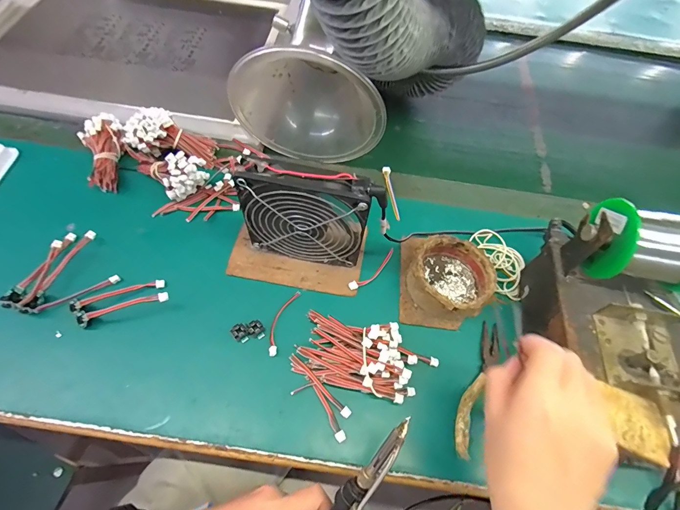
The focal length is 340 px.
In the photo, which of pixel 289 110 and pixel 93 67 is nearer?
pixel 289 110

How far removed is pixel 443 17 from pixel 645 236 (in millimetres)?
299

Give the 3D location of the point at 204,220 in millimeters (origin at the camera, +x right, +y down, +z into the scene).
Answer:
(-159, -40, 402)

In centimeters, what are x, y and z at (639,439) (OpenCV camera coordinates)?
(21.9, 13.5, 25.2)

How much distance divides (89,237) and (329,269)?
0.26 meters

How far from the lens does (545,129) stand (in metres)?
0.54

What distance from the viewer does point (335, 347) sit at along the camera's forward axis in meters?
0.34

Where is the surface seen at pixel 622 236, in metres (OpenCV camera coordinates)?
(0.233, -0.015, 0.285)

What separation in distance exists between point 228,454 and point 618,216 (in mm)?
386

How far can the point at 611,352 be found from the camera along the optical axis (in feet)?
0.95

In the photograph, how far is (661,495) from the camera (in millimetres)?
254

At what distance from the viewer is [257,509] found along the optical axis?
26.2 cm

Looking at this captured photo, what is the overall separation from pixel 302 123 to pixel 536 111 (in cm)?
39.7

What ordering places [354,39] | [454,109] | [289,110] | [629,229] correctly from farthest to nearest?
[454,109]
[289,110]
[354,39]
[629,229]

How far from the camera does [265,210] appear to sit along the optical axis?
12.55 inches

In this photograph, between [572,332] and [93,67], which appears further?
[93,67]

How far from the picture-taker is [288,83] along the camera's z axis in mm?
431

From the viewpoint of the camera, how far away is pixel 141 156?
436 mm

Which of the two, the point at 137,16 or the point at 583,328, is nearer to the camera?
the point at 583,328

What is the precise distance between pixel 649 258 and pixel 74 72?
83.1 centimetres

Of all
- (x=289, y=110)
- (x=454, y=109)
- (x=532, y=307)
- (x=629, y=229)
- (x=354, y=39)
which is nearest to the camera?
(x=629, y=229)

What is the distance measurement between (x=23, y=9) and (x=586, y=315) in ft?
3.08

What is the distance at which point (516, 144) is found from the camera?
0.53 m
